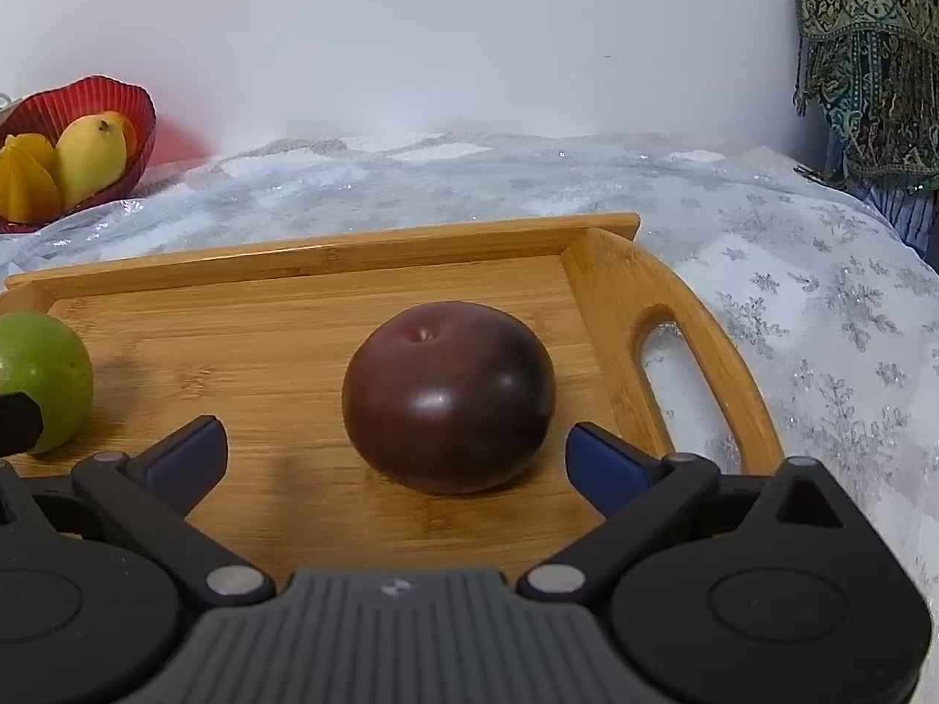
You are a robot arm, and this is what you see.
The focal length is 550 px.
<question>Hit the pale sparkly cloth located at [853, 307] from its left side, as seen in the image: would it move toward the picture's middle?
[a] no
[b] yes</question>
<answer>a</answer>
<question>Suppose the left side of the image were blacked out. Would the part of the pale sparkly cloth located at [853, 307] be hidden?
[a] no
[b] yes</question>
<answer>a</answer>
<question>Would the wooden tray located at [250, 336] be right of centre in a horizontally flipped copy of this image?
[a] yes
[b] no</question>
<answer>a</answer>
